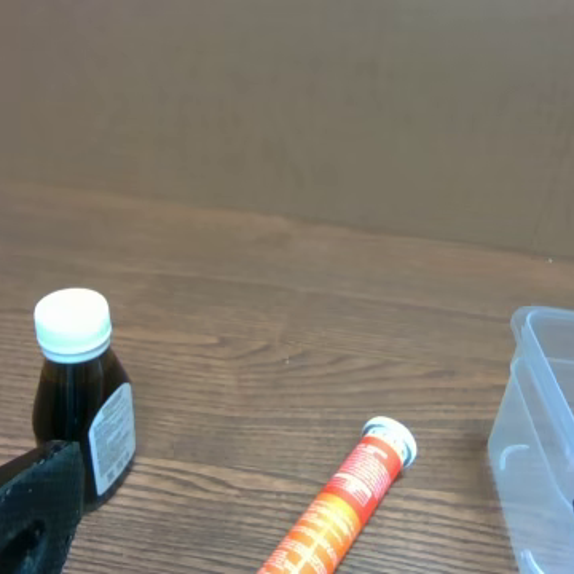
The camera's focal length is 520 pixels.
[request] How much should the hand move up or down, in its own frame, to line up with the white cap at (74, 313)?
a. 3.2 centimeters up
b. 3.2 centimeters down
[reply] b
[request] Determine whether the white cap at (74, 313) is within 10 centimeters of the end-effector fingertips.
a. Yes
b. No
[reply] b
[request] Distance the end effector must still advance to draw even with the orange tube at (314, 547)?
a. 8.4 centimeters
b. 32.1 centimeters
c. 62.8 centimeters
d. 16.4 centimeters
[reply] a
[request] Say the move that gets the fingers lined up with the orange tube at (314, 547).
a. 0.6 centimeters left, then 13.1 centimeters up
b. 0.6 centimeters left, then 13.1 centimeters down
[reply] b
